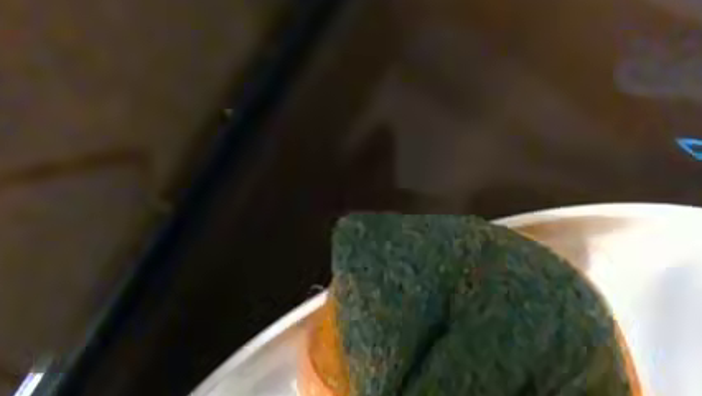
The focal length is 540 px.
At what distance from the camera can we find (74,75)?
0.095m

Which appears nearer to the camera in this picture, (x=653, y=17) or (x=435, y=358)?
(x=435, y=358)

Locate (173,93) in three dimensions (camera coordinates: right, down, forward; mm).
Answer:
(-30, -18, 97)

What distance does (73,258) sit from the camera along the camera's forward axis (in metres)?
0.097

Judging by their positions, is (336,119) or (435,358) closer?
(435,358)

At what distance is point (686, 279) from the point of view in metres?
0.099

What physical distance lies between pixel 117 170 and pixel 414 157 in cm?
5.2

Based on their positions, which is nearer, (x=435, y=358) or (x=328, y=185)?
(x=435, y=358)

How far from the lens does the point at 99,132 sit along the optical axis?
3.79 inches

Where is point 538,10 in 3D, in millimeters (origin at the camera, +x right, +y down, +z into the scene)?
(36, -36, 100)

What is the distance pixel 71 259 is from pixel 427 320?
2.52 inches

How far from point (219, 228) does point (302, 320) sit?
0.023 meters

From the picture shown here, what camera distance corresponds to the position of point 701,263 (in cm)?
9.8

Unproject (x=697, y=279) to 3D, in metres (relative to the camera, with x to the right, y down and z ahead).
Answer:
(0.069, 0.016, 0.099)

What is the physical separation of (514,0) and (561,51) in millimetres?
13

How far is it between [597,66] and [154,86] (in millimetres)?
83

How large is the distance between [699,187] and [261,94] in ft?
0.297

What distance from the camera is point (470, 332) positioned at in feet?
0.245

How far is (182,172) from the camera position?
9.7 centimetres

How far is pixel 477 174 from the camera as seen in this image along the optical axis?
0.102 meters

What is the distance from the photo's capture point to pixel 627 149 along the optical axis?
0.104 metres
